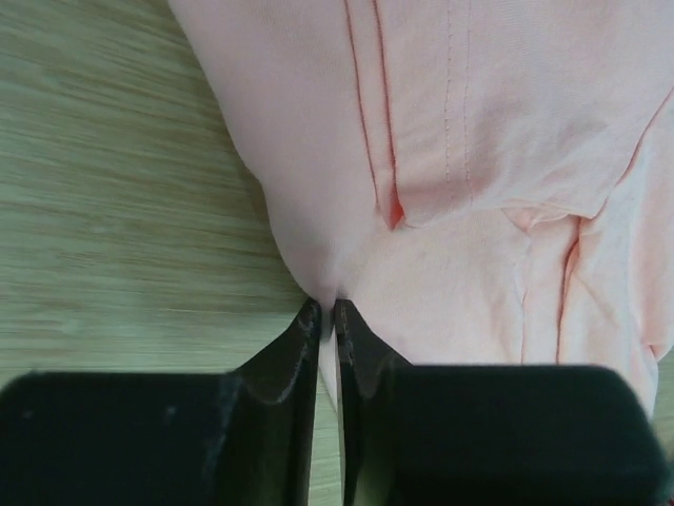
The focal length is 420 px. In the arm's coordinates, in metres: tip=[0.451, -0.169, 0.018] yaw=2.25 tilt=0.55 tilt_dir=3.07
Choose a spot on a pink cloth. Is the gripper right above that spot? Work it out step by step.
Pink cloth: pixel (459, 158)
Going straight down, the gripper lands at: (323, 299)
Offset right in the image: about 0.054 m
Offset up in the image: about 0.048 m
Image right, in the arm's axes = (cos(yaw), sin(yaw)) = (cos(2.25), sin(2.25)) = (-0.628, 0.778)
Image up, in the arm's axes = (-sin(yaw), cos(yaw)) = (-0.778, -0.628)
Move = offset right * image right + offset up * image up = 0.054 * (-0.628, 0.778) + 0.048 * (-0.778, -0.628) = (-0.071, 0.012) m
Target = tip + move = (0.451, -0.169) + (-0.071, 0.012) = (0.380, -0.157) m
Distance to move = sqrt((-0.071)^2 + 0.012^2) = 0.072 m
Lined up (within 0.02 m)? 0.072 >= 0.02, so no
